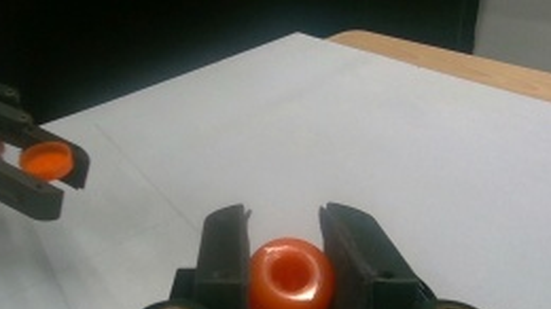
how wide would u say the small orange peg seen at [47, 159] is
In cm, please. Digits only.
2.7
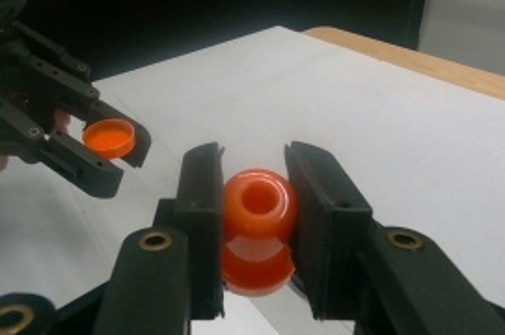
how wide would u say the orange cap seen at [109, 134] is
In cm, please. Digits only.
2.7
